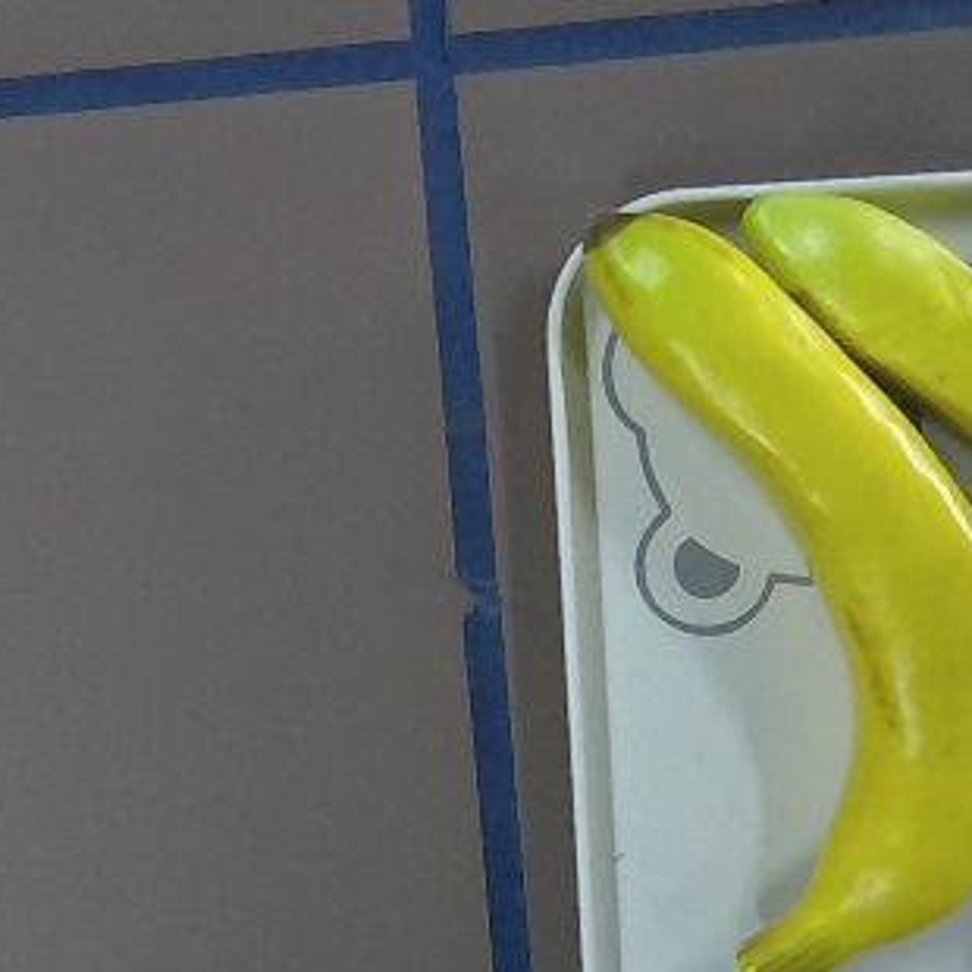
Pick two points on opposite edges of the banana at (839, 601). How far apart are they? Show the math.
Physical size ≈ 15.8 cm
Edges: (769, 279), (911, 932)
Apparent size = √((911 − 769)² + (932 − 279)²) = 668 px
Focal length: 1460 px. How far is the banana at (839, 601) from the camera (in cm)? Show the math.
Distance = focal length × physical size / apparent size = 1460 × 15.8 / 668 = 34.5 cm
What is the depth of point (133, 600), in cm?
37.4
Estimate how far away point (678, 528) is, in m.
0.369
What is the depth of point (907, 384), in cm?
34.0
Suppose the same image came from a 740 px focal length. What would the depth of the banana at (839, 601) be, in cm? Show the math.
Distance = focal length × physical size / apparent size = 740 × 15.8 / 668 = 17.5 cm
